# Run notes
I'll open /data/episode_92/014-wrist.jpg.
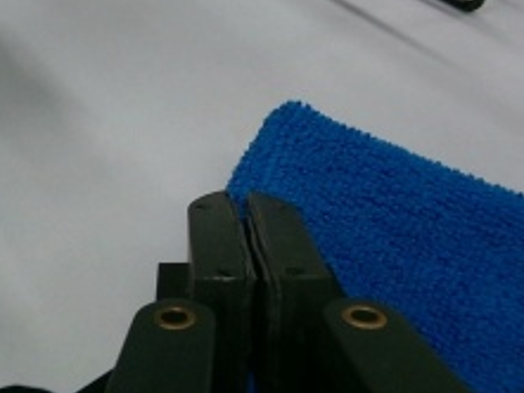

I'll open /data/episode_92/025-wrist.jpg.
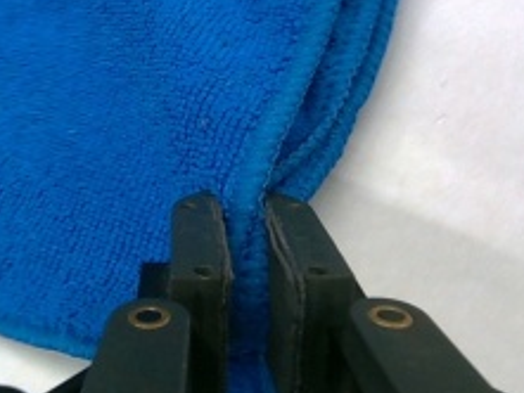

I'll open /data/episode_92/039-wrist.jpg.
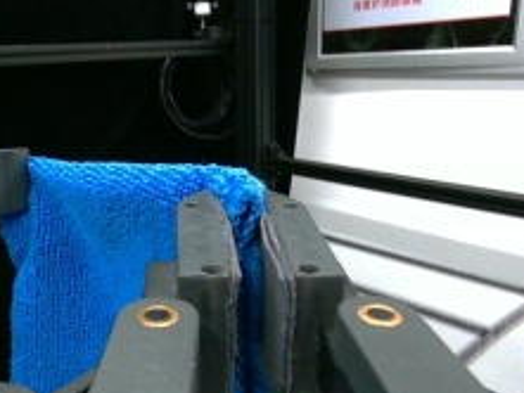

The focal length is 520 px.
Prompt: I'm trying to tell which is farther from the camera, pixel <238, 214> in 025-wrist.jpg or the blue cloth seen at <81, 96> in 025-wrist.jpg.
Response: blue cloth seen at <81, 96> in 025-wrist.jpg

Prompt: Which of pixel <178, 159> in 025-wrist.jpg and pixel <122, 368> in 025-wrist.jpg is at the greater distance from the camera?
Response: pixel <178, 159> in 025-wrist.jpg

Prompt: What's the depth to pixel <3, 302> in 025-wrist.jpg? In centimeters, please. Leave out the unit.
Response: 11.0

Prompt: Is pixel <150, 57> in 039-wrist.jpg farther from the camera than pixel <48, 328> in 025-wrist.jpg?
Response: yes

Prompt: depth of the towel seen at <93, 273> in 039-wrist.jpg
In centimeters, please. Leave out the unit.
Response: 15.7

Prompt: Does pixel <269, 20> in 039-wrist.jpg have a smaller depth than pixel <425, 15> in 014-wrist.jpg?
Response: no

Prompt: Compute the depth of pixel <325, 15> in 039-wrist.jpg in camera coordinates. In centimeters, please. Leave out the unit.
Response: 148.0

